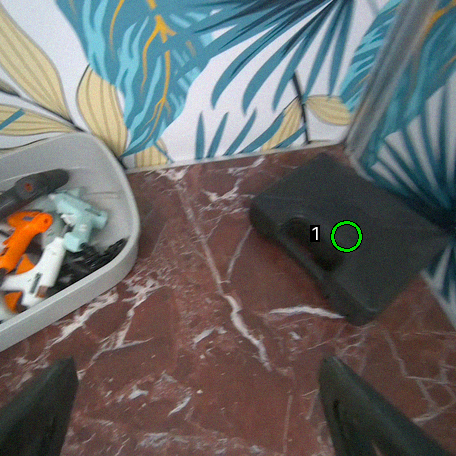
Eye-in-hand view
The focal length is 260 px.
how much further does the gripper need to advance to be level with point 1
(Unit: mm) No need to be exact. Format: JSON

{"result_mm": 272}

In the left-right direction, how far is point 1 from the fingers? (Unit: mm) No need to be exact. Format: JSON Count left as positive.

{"left_mm": -222}

